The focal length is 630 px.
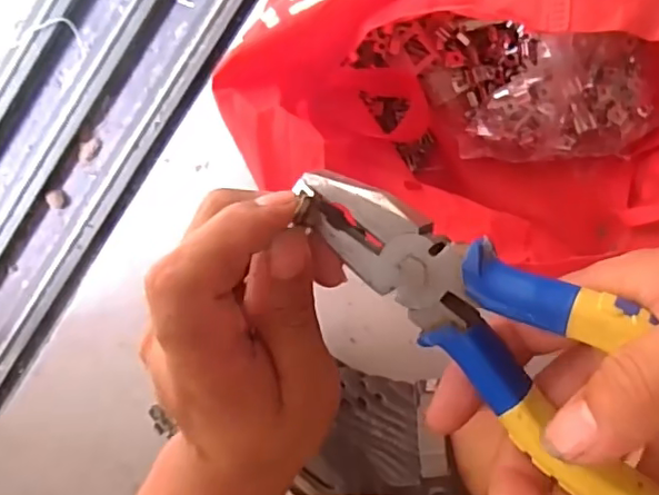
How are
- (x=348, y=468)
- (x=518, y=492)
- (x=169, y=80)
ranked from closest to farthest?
(x=518, y=492) → (x=348, y=468) → (x=169, y=80)

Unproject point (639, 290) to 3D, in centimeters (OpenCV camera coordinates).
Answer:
(9.3, 1.3, 17.4)

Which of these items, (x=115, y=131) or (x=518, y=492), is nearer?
(x=518, y=492)

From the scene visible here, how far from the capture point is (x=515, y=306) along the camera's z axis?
0.188 m

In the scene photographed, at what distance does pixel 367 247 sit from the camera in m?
0.217

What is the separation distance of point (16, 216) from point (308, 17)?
383mm

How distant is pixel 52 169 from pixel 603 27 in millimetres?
498

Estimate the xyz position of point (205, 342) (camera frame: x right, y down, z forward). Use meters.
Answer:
(-0.034, 0.028, 0.204)

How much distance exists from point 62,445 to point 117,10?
40.4 centimetres

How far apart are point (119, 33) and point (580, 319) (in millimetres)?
528

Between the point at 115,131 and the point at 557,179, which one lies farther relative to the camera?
the point at 115,131

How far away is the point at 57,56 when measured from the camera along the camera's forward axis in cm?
62.7

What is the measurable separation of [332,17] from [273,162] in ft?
0.336

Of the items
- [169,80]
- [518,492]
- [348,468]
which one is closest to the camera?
[518,492]

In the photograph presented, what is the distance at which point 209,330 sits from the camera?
0.668 feet

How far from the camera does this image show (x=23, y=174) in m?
0.650

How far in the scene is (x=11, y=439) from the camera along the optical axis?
0.675 m

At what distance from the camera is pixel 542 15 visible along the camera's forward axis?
35.7 centimetres

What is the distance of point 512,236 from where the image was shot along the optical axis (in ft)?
1.329

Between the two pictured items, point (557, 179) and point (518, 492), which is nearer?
point (518, 492)

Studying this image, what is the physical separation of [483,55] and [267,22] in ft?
0.547

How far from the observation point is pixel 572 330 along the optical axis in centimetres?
17.7

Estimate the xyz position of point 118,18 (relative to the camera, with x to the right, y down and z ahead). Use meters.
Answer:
(-0.172, -0.199, 0.591)
